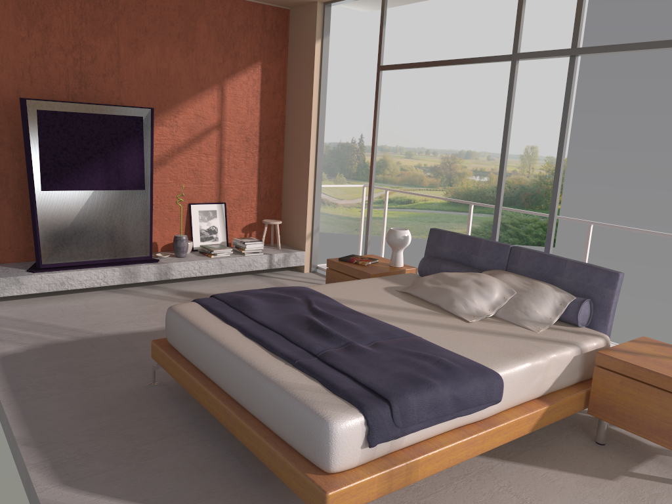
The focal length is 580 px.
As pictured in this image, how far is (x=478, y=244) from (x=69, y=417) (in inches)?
122

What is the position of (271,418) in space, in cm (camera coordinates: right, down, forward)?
(-30, 77, 269)

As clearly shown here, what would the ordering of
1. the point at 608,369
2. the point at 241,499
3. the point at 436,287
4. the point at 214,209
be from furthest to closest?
the point at 214,209, the point at 436,287, the point at 608,369, the point at 241,499

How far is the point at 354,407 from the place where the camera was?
249 centimetres

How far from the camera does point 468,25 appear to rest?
22.4 metres

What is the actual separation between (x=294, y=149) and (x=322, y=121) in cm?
54

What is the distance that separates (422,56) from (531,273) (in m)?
20.2

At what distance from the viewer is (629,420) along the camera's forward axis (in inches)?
127

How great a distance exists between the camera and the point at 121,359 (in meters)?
4.25

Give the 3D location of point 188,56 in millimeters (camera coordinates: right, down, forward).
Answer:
(-1619, -2153, 6397)

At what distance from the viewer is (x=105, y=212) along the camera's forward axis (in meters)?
5.74

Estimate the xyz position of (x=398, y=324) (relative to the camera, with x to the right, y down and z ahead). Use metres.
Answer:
(0.38, 0.45, 3.60)

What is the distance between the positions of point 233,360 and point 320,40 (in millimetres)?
4783

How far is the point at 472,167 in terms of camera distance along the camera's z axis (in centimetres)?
2348

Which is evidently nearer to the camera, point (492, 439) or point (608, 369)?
point (492, 439)

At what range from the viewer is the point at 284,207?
7.45 m

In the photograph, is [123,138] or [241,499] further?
[123,138]

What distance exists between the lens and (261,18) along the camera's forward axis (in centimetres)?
682

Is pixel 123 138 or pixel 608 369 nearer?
pixel 608 369

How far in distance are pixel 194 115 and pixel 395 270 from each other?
3.09 metres

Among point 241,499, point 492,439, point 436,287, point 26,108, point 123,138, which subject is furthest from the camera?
point 123,138

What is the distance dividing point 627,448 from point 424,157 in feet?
68.1

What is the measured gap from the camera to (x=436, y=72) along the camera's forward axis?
74.9ft
